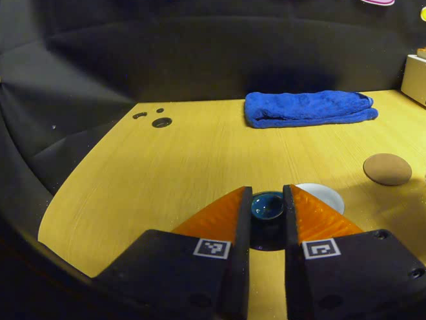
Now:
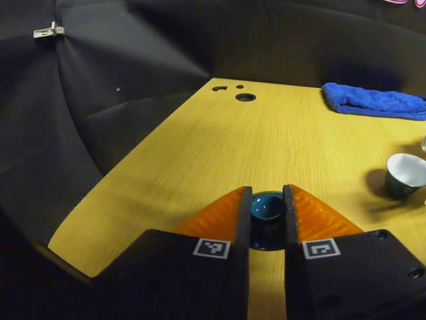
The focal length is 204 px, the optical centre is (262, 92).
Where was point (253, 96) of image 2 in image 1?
[170, 120]
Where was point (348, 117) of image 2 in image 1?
[267, 132]
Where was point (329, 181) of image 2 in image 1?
hidden
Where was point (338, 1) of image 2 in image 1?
[239, 5]
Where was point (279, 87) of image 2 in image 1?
[199, 106]
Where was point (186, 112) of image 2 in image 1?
[104, 145]
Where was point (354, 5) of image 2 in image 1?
[259, 6]
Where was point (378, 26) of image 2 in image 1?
[291, 24]
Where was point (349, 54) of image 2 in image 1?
[263, 60]
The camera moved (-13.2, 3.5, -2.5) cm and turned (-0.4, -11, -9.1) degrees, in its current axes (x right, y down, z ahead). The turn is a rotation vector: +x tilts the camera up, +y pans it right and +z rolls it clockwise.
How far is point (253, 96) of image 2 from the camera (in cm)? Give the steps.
Same point in image 1: (170, 120)
Lens distortion: too large to triangulate
Depth ≈ 55.4 cm
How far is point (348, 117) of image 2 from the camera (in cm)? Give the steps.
Same point in image 1: (267, 132)
Lens distortion: too large to triangulate
Depth ≈ 46.3 cm
